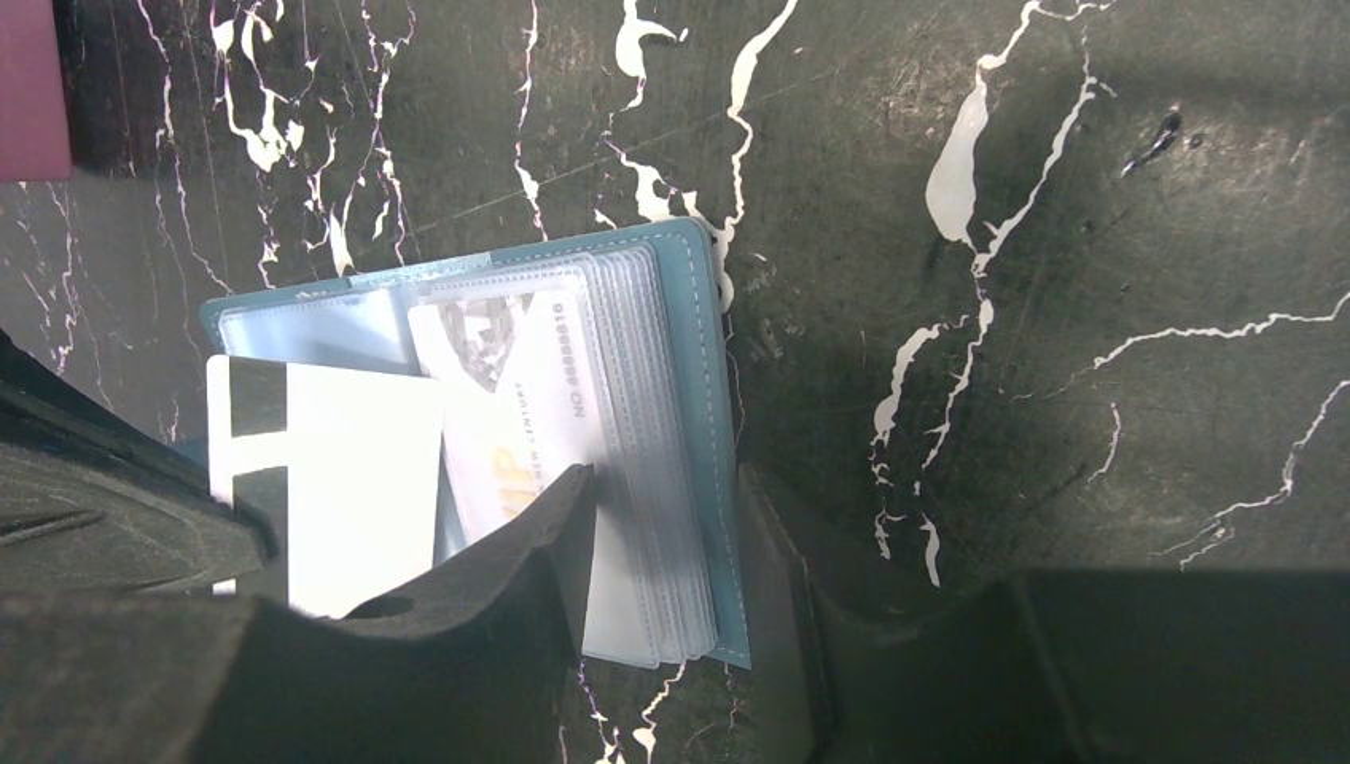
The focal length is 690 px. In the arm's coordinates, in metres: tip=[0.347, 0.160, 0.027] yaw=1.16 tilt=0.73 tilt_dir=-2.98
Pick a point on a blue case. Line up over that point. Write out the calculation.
Blue case: pixel (330, 322)
Where the gripper would land: (667, 477)
Error right in the image ≈ -0.099 m
Error up in the image ≈ 0.027 m
Image right, in the arm's axes = (cos(yaw), sin(yaw)) = (cos(1.16), sin(1.16)) = (0.399, 0.917)
Image up, in the arm's axes = (-sin(yaw), cos(yaw)) = (-0.917, 0.399)
Move = error right × image right + error up × image up = -0.099 × (0.399, 0.917) + 0.027 × (-0.917, 0.399) = (-0.064, -0.080) m
New position = tip + move = (0.347, 0.160) + (-0.064, -0.080) = (0.283, 0.080) m
Length of the move = √((-0.064)² + (-0.080)²) = 0.102 m
Already lined up (within 0.02 m)? 0.102 ≥ 0.02, so no
